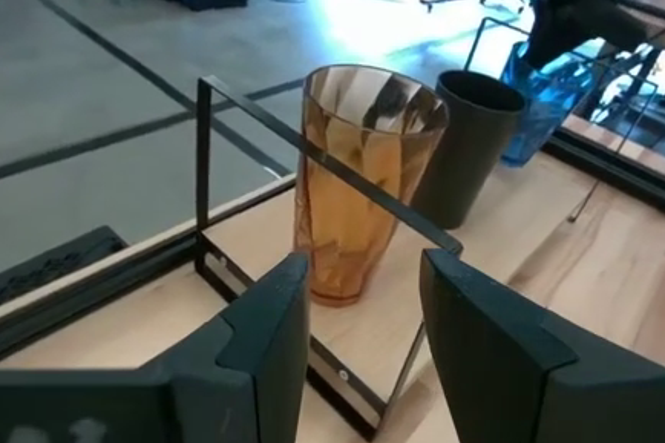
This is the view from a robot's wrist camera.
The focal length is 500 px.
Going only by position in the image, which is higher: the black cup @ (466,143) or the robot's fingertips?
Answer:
The black cup @ (466,143) is higher in the image.
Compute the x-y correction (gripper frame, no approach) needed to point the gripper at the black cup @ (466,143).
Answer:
You'd move 111 mm right and 50 mm down.
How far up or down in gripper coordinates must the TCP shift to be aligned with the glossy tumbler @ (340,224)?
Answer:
Move 74 mm down.
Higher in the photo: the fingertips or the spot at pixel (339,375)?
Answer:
In the photo, the fingertips appear higher than the spot at pixel (339,375).
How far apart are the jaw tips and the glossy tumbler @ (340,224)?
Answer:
Estimated at 203 mm.
